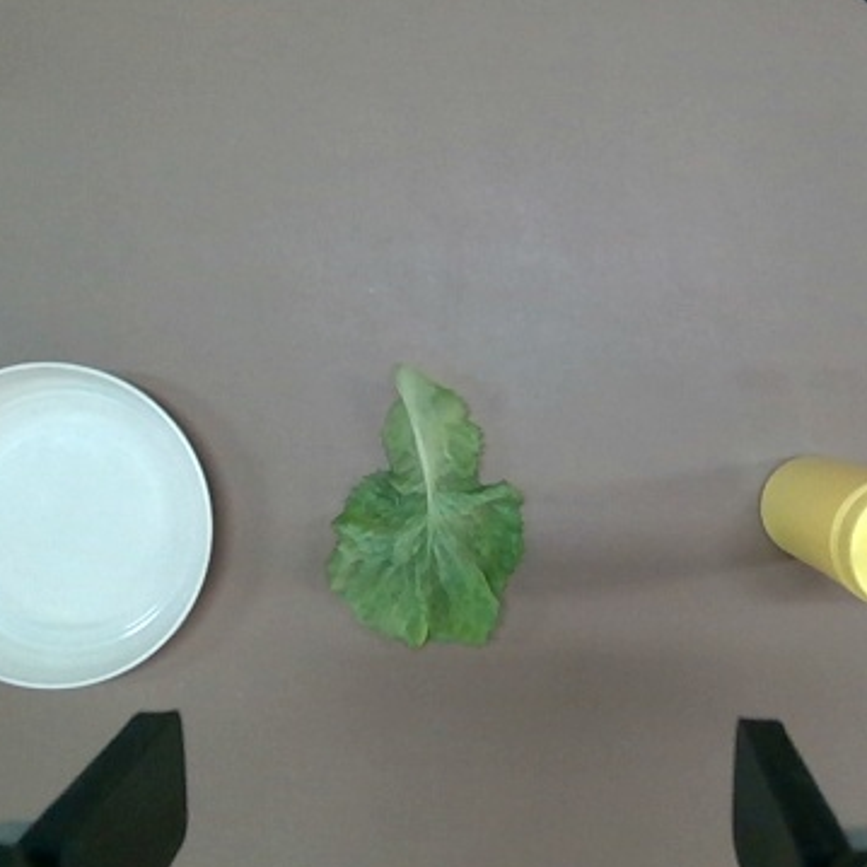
If a cloth were dragged sideways across the view toward the left, which would be the final one it met, the yellow squeeze bottle at x=860, y=537 or the lettuce leaf at x=428, y=544?
A) the lettuce leaf
B) the yellow squeeze bottle

A

Sweeping the yellow squeeze bottle at x=860, y=537 farther from the lettuce leaf at x=428, y=544: fingers go on which side of the yellow squeeze bottle at x=860, y=537, right or left, in the camera view?
A) left
B) right

A

